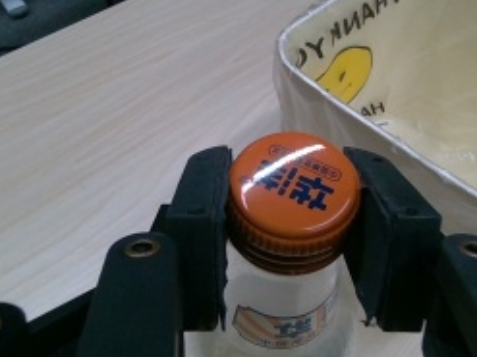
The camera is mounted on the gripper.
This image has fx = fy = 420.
To bring the orange cap seen at x=292, y=176 to the white bin seen at x=454, y=70, should the robot move it toward the left or the right side of the image?
A) right
B) left
A) right
Is the orange cap seen at x=292, y=176 a place that the white bin seen at x=454, y=70 reaches by moving closer to the camera or farther from the camera?
A) closer
B) farther
A) closer
Vertically in the image, from the orange cap seen at x=292, y=176 to the white bin seen at x=454, y=70: up or down?
A) down
B) up
B) up
Is the width of the orange cap seen at x=292, y=176 shorter than 3.9cm?
A) Yes
B) No
A) Yes
